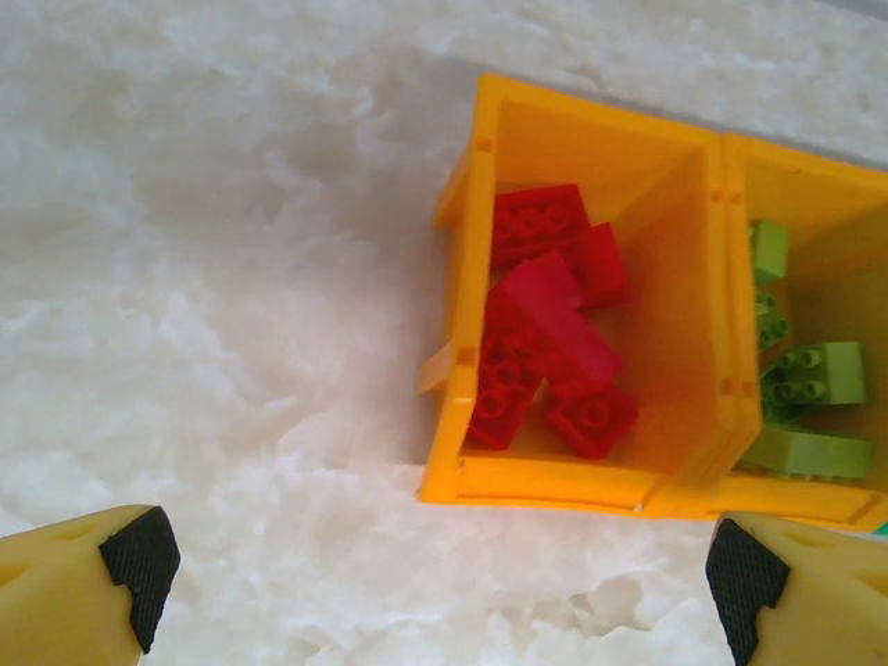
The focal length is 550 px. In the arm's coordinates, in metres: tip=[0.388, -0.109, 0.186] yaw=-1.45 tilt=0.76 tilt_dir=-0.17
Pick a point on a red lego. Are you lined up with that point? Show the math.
Red lego: pixel (593, 422)
Spot straight below the gripper: (338, 504)
Offset right in the image ≈ 0.118 m
Offset up in the image ≈ 0.039 m
Image right, in the arm's axes = (cos(yaw), sin(yaw)) = (cos(-1.45), sin(-1.45)) = (0.121, -0.993)
Image up, in the arm's axes = (-sin(yaw), cos(yaw)) = (0.993, 0.121)
Move = offset right · image right + offset up · image up = 0.118 · (0.121, -0.993) + 0.039 · (0.993, 0.121) = (0.053, -0.112) m
Goal = tip + move = (0.388, -0.109) + (0.053, -0.112) = (0.441, -0.221) m
Length of the move = √(0.053² + (-0.112)²) = 0.124 m
Lined up (within 0.02 m)? 0.124 ≥ 0.02, so no
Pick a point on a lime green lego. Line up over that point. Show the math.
Lime green lego: pixel (769, 239)
Spot straight below the gripper: (338, 504)
Offset right in the image ≈ 0.228 m
Offset up in the image ≈ 0.144 m
Image right, in the arm's axes = (cos(yaw), sin(yaw)) = (cos(-1.45), sin(-1.45)) = (0.121, -0.993)
Image up, in the arm's axes = (-sin(yaw), cos(yaw)) = (0.993, 0.121)
Move = offset right · image right + offset up · image up = 0.228 · (0.121, -0.993) + 0.144 · (0.993, 0.121) = (0.171, -0.209) m
Goal = tip + move = (0.388, -0.109) + (0.171, -0.209) = (0.559, -0.318) m
Length of the move = √(0.171² + (-0.209)²) = 0.270 m
Lined up already (within 0.02 m)? 0.270 ≥ 0.02, so no
